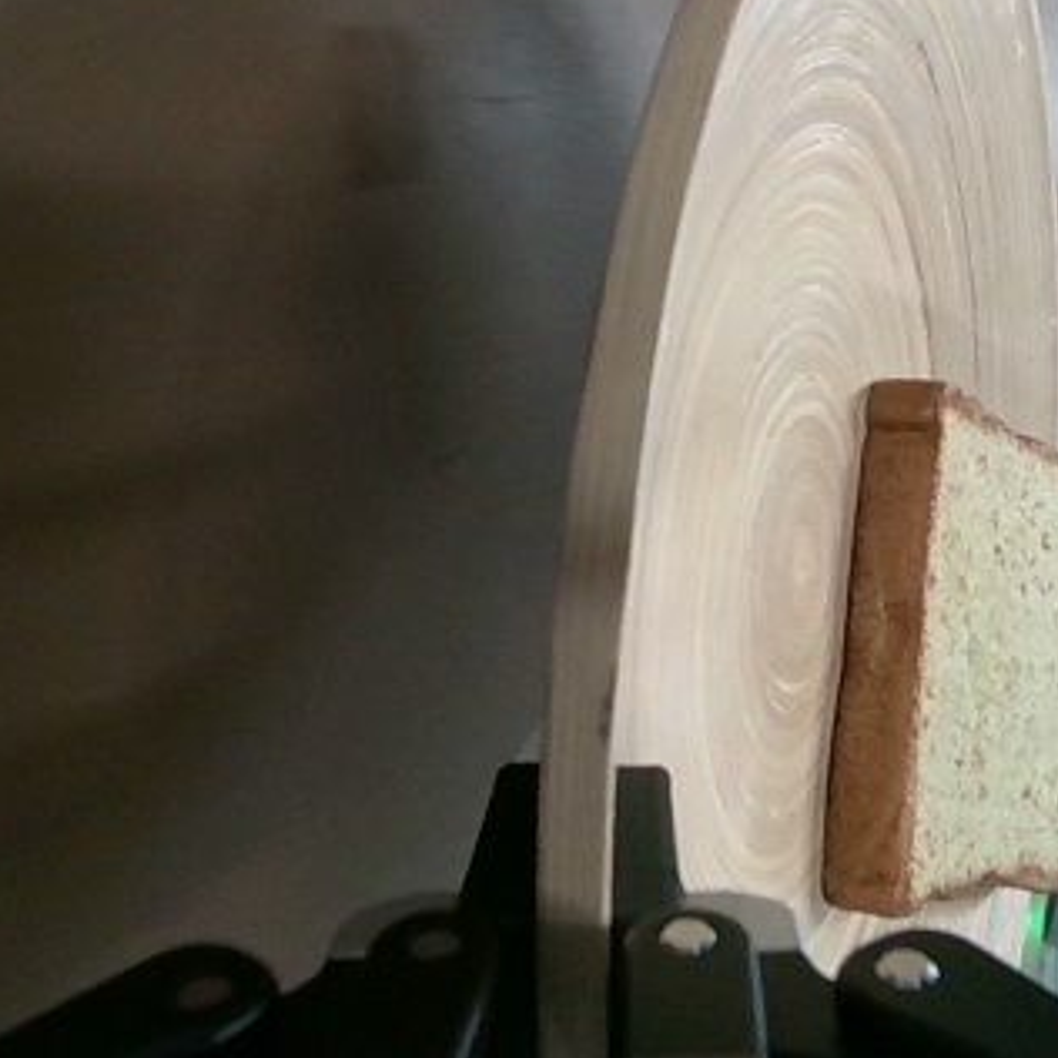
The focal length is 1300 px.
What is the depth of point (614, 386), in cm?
13.4
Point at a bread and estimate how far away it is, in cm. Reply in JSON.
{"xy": [1009, 688], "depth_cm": 30.9}
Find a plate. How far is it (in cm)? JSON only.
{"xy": [828, 303], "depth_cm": 26.8}
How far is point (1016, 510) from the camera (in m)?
0.315
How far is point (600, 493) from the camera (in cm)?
13.1
